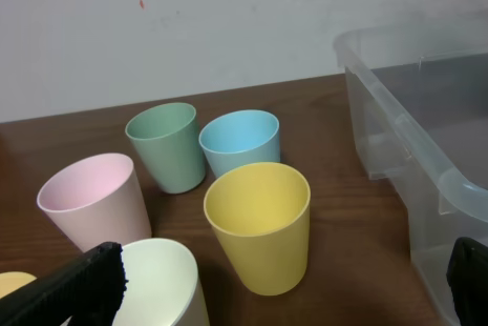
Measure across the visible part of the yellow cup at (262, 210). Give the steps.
Actual size ≈ 10.0 cm
Endpoints: (240, 167), (299, 280)
Apparent size = √((299 - 240)² + (280 - 167)²) = 127 px
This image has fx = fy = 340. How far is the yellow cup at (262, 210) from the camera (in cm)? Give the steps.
Distance from the camera = focal length × actual size / apparent size = 340 × 10.0 / 127 = 26.8 cm
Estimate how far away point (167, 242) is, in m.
0.22
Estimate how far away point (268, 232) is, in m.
0.21
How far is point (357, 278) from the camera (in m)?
0.27
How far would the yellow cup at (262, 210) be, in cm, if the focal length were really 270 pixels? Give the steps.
Distance from the camera = focal length × actual size / apparent size = 270 × 10.0 / 127 = 21.3 cm
